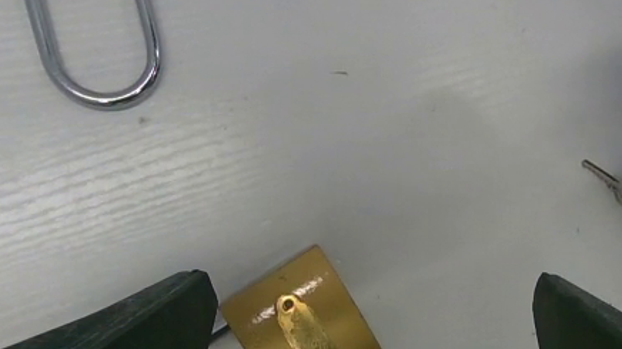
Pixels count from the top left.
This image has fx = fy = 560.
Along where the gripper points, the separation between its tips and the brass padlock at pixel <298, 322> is 3.4 cm.
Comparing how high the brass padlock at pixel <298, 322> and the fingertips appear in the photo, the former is lower.
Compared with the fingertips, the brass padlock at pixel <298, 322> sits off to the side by 3.4 cm left.
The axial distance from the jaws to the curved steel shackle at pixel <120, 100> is 9.8 cm.
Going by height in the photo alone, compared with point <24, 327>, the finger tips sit higher.
